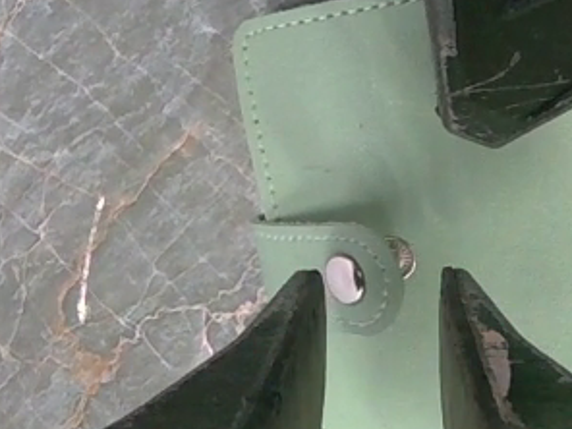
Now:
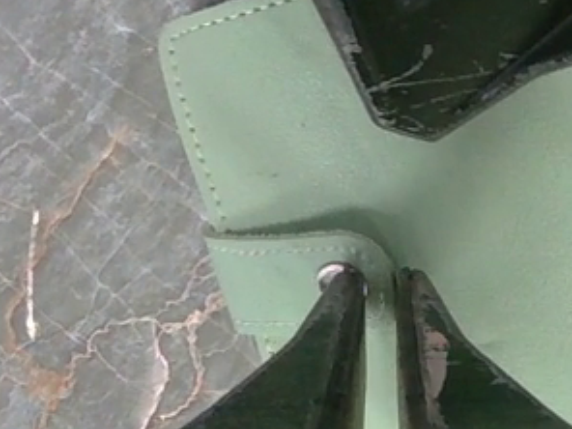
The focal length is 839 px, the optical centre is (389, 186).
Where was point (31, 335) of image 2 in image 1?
[81, 318]
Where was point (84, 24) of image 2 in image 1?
[171, 22]
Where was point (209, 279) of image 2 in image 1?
[264, 271]
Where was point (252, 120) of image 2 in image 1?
[331, 117]
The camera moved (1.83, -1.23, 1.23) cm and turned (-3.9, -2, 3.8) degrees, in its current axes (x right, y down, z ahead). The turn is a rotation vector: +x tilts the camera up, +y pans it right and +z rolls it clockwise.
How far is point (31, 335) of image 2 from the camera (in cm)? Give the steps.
In image 1: (81, 318)
Lens distortion: small
With the camera's turn undone = (81, 318) rotated by (3.9, 2, -3.8) degrees = (124, 278)
Disparity in x = 124 − 31 = 93 px
Pixels from centre = 124 − 389 = -265 px
Depth = (focal length × move right − pixels from centre × move ahead) ÷ disparity = (839 × 1.83 − (-265) × 1.23) ÷ 93 = (1535.37 − (-325.95)) ÷ 93 = 1861.32 ÷ 93 = 20.0 cm
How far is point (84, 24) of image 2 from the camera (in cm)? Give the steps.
In image 1: (171, 22)
Lens distortion: small
With the camera's turn undone = (171, 22) rotated by (3.9, 2, -3.8) degrees = (187, -22)
Disparity in x = 187 − 84 = 103 px
Pixels from centre = 187 − 389 = -202 px
Depth = (focal length × move right − pixels from centre × move ahead) ÷ disparity = (839 × 1.83 − (-202) × 1.23) ÷ 103 = (1535.37 − (-248.46)) ÷ 103 = 1783.83 ÷ 103 = 17.3 cm
